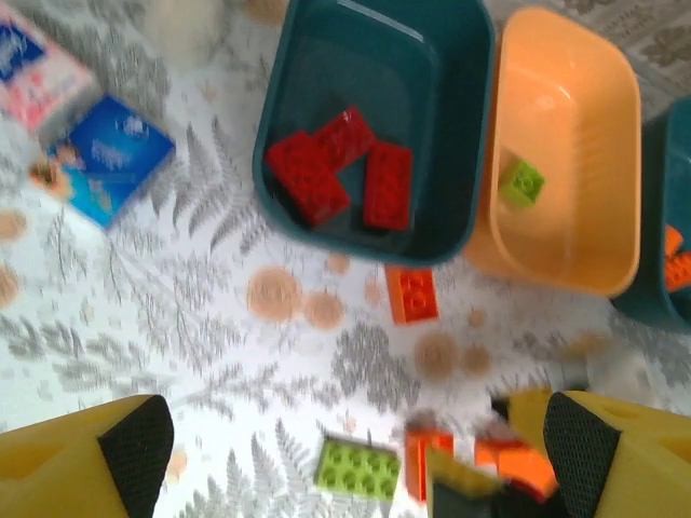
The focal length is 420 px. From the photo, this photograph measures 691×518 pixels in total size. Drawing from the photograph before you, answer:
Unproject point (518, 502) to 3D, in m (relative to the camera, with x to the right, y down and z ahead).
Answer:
(0.083, 0.119, 0.204)

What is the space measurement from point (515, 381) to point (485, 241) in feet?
0.477

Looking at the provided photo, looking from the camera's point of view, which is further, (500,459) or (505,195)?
(505,195)

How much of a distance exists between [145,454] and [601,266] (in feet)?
1.347

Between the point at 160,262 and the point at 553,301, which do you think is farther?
the point at 553,301

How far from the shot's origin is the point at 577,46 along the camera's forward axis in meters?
0.392

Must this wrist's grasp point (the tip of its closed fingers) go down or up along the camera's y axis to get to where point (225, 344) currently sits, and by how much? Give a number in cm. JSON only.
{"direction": "down", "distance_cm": 2.6}

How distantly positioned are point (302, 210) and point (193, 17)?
0.497 feet

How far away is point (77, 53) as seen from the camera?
288 millimetres

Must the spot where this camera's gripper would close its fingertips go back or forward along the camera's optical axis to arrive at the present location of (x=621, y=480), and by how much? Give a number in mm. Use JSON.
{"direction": "back", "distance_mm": 25}

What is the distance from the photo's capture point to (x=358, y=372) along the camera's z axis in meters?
0.331

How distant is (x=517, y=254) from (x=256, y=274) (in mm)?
245

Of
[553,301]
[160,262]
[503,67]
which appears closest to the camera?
[160,262]

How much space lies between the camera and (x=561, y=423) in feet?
0.283

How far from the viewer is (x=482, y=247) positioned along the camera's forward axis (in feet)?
1.104

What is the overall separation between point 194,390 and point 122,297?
0.079 meters

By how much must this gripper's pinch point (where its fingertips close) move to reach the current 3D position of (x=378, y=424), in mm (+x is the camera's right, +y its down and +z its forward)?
(21, 96, 238)

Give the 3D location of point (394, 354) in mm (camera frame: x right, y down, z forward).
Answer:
(37, 77, 344)

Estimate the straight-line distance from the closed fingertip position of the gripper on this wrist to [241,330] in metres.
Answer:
0.225

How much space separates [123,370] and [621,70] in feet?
1.632

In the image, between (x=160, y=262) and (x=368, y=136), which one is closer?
(x=160, y=262)

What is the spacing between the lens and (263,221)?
31.9cm

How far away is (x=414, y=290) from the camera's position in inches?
13.13

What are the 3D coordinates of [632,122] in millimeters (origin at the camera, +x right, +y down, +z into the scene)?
(267, -130, 393)

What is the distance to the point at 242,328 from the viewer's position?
0.304m

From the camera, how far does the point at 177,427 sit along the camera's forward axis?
0.922 ft

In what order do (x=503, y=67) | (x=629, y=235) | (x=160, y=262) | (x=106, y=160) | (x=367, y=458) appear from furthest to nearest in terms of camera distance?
1. (x=629, y=235)
2. (x=503, y=67)
3. (x=367, y=458)
4. (x=160, y=262)
5. (x=106, y=160)
